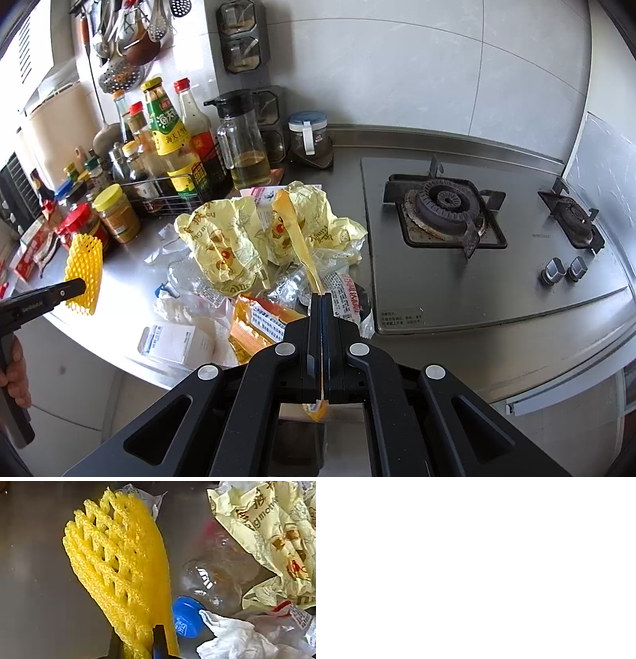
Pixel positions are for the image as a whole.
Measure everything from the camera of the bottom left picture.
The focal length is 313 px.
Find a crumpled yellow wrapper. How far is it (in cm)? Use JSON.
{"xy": [292, 529], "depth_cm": 24.9}
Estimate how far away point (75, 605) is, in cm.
26.1
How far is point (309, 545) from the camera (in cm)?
25.5
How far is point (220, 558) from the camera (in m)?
0.249
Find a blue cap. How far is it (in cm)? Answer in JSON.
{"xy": [186, 616], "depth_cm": 22.8}
